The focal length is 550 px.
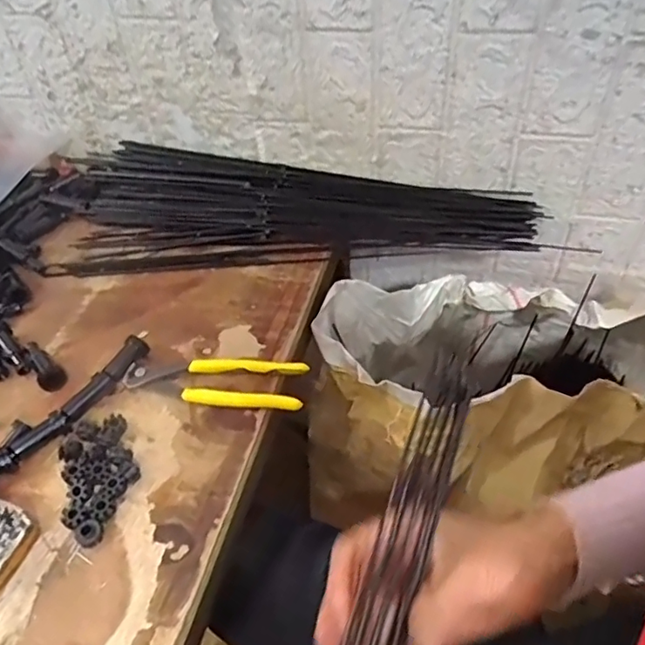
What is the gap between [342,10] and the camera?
536 millimetres

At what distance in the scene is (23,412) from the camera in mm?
498

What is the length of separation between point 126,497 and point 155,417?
74mm

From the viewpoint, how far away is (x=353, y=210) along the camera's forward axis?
2.110 feet

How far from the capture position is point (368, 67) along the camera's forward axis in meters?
0.57

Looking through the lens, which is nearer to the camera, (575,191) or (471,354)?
(575,191)

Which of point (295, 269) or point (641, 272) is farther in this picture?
point (641, 272)

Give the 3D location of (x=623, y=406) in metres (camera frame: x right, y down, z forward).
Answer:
(0.257, 0.072, 0.470)

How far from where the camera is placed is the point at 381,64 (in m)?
0.57

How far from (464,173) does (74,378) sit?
46.7 cm

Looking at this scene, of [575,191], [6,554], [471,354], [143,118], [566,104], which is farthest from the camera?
[471,354]

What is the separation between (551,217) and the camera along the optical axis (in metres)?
0.63

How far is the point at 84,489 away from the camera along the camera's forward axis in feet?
1.42

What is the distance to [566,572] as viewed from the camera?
316 millimetres

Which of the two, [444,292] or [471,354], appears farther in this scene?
[471,354]

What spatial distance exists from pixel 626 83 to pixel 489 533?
0.44m

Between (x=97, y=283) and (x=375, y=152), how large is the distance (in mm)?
348

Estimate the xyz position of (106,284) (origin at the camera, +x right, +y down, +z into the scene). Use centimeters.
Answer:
(-23.6, -4.2, 60.3)

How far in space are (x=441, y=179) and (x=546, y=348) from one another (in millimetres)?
312

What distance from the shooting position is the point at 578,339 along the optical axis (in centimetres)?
76.0

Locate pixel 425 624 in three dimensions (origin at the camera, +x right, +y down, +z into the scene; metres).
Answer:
(0.049, 0.144, 0.262)

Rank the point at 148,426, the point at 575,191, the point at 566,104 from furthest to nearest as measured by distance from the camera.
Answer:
the point at 575,191, the point at 566,104, the point at 148,426

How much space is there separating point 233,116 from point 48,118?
0.849 feet
